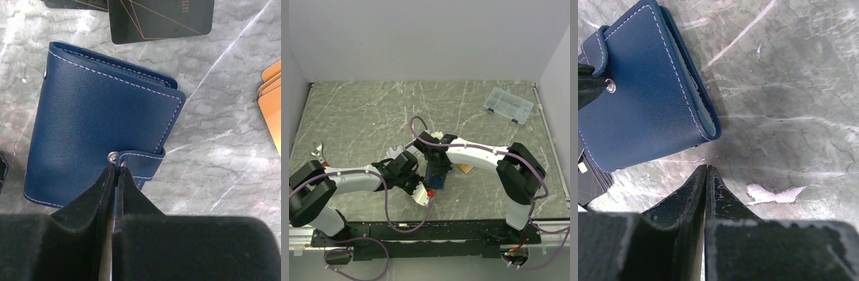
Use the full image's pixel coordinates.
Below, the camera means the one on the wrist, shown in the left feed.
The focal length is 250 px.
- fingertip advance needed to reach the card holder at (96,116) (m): 0.02
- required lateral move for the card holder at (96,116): left
